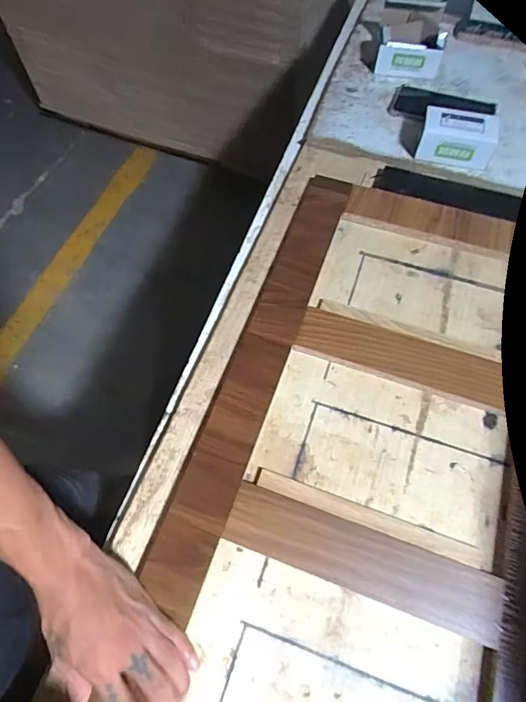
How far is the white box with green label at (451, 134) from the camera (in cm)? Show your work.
Edges: (421, 134), (497, 144)
Actual size ≈ 12.0 cm
Apparent size = √((497 - 421)² + (144 - 134)²) = 77 px
Focal length ≈ 440 px
Distance = focal length · actual size / apparent size = 440 · 12.0 / 77 = 68.6 cm
